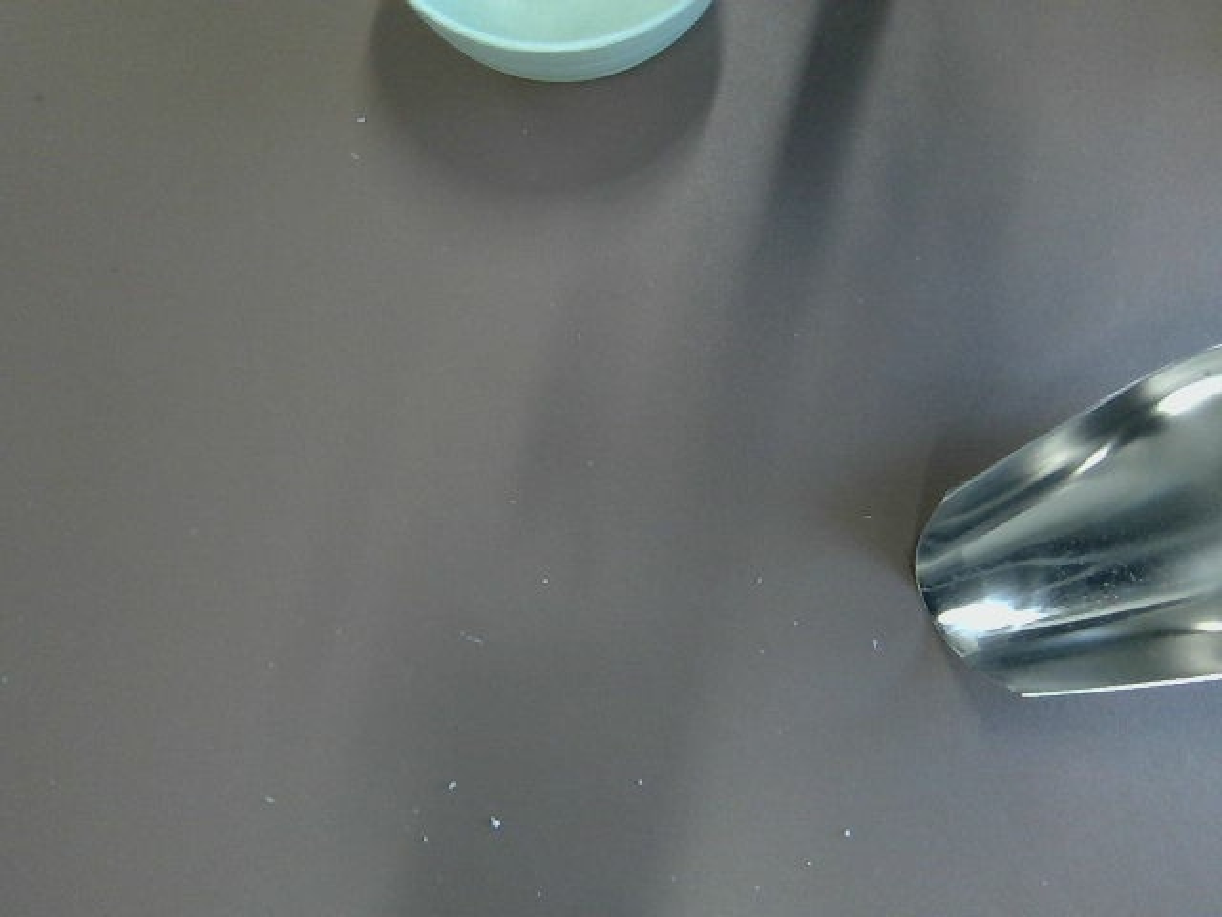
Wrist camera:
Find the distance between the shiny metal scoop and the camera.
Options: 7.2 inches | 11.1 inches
11.1 inches

